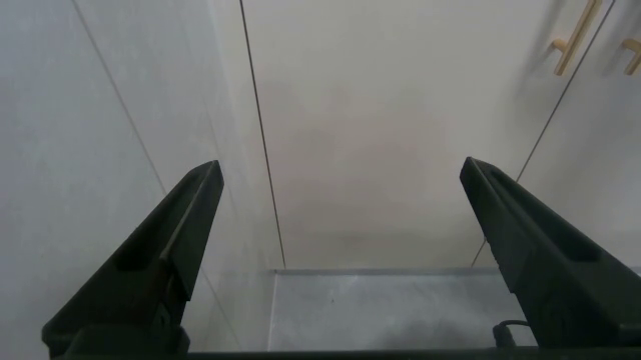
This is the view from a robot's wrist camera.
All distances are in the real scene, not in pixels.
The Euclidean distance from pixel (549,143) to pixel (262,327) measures 0.56m.
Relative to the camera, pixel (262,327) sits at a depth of 0.61m.
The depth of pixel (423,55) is 0.37m.
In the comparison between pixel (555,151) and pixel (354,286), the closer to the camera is pixel (555,151).
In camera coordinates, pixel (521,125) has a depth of 0.43m.
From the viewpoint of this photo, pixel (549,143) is 0.45m away.
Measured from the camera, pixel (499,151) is 0.47m away.
